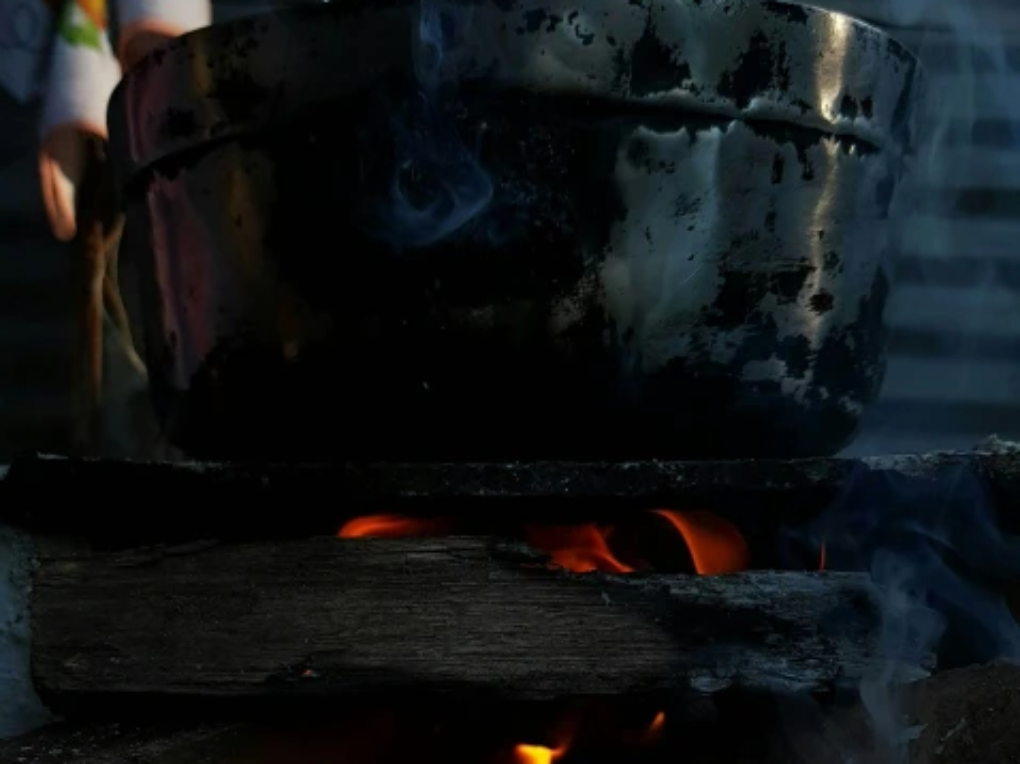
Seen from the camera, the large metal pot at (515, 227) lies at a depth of 0.62 metres.
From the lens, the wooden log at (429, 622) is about 0.60 metres away.
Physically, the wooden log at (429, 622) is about 0.31 metres in length.
